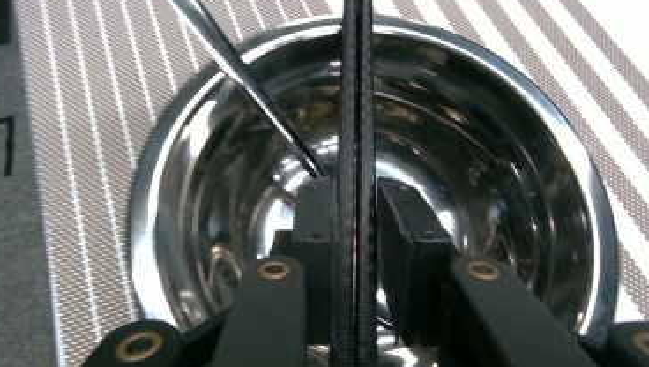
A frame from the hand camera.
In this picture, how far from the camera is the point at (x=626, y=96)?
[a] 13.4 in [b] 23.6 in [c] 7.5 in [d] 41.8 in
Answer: c
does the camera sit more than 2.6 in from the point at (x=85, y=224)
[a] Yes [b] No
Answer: a
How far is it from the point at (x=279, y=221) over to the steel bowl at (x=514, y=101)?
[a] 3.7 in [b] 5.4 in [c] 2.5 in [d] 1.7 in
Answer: a
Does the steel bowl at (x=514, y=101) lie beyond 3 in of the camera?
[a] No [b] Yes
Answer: b
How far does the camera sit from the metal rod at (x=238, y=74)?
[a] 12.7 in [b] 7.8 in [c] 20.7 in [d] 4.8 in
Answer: d
